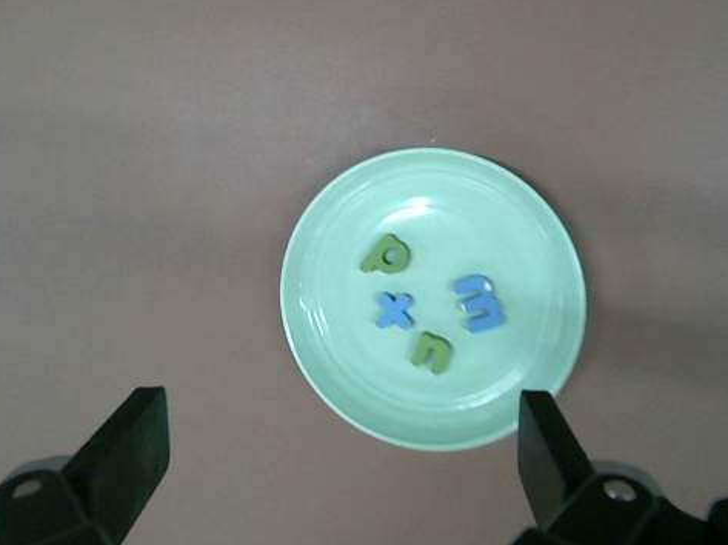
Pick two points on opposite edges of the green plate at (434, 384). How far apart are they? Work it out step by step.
Real size ≈ 19.9 cm
Edges: (327, 403), (536, 194)
Size in the image = √((536 − 327)² + (403 − 194)²) = 296 px
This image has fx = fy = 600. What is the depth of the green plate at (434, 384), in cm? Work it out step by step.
Depth = focal length × real size / size in the image = 600 × 19.9 / 296 = 40.3 cm
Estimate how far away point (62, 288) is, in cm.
47.3
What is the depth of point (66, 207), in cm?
46.9
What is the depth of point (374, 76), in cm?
41.5
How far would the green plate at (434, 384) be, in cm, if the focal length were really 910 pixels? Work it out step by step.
Depth = focal length × real size / size in the image = 910 × 19.9 / 296 = 61.2 cm
